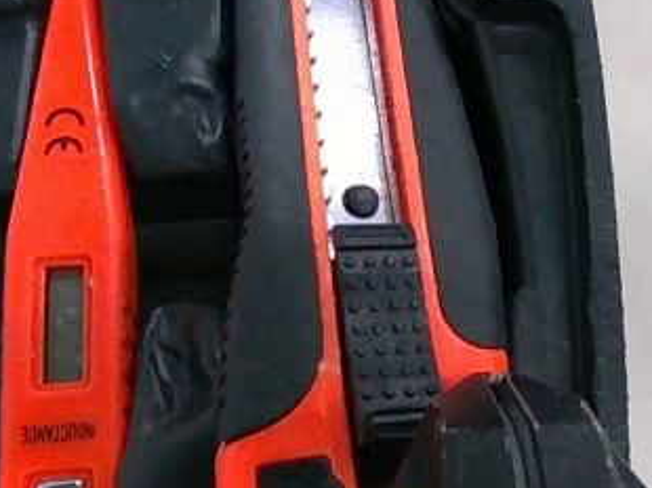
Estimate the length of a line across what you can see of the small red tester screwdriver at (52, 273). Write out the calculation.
Real size ≈ 1.7 cm
Opposite edges: (4, 272), (134, 277)
Apparent size = √((134 - 4)² + (277 - 272)²) = 130 px
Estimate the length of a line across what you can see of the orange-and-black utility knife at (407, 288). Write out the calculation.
Real size ≈ 3.4 cm
Opposite edges: (234, 283), (501, 292)
Apparent size = √((501 - 234)² + (292 - 283)²) = 267 px
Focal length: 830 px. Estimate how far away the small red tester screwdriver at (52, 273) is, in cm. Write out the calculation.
Depth = focal length × real size / apparent size = 830 × 1.7 / 130 = 10.9 cm
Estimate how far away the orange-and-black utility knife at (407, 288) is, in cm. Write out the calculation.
Depth = focal length × real size / apparent size = 830 × 3.4 / 267 = 10.6 cm
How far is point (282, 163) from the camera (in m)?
0.110
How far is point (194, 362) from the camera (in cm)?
11.2
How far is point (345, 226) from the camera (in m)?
0.109
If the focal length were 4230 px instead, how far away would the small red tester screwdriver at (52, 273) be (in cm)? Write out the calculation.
Depth = focal length × real size / apparent size = 4230 × 1.7 / 130 = 55.3 cm
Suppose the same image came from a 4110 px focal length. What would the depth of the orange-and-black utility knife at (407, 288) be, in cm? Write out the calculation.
Depth = focal length × real size / apparent size = 4110 × 3.4 / 267 = 52.3 cm
